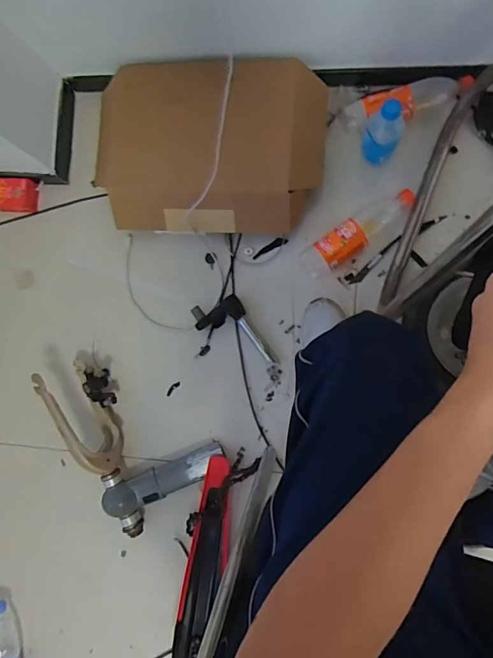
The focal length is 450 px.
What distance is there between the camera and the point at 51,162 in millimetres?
912

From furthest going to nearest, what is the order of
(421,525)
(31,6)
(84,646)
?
1. (84,646)
2. (31,6)
3. (421,525)

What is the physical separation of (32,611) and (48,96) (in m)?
1.05

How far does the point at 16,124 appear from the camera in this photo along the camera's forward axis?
82.6cm

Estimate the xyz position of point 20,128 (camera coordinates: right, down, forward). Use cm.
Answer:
(-42.4, -37.5, 83.8)

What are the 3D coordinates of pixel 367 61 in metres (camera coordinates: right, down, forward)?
(0.239, -0.528, 0.884)

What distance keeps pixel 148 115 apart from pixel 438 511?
82.4 cm

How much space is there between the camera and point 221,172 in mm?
858

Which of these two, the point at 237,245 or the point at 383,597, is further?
the point at 237,245

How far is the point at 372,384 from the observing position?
0.40m

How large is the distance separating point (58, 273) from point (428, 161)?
0.85 metres

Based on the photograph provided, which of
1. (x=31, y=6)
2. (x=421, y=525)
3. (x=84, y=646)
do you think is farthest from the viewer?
(x=84, y=646)

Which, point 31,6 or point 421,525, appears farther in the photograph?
point 31,6

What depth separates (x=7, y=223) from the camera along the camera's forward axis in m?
1.02

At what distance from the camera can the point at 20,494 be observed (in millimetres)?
1003

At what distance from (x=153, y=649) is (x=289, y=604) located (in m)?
0.82

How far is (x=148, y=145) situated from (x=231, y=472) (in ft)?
2.12

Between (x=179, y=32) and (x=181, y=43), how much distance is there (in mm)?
22

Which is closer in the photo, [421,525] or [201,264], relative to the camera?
[421,525]

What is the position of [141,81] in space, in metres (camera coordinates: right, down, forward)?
(-0.198, -0.469, 0.847)

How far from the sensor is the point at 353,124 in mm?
878

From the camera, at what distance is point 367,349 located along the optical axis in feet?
1.34

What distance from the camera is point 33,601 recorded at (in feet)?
3.06
